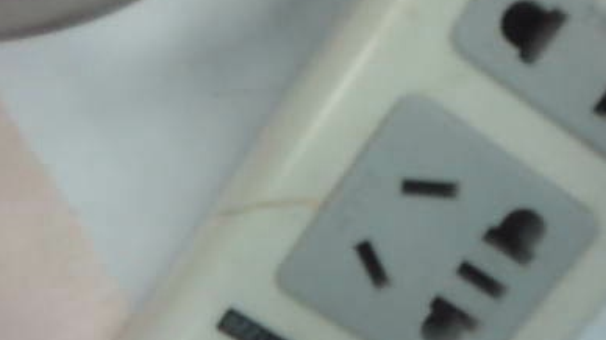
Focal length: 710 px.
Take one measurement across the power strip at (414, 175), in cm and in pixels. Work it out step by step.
Physical size ≈ 5.4 cm
Endpoints: (293, 90), (601, 305)
Size in the image = √((601 - 293)² + (305 - 90)²) = 376 px
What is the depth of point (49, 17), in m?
0.10
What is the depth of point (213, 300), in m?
0.10
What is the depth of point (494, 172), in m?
0.10
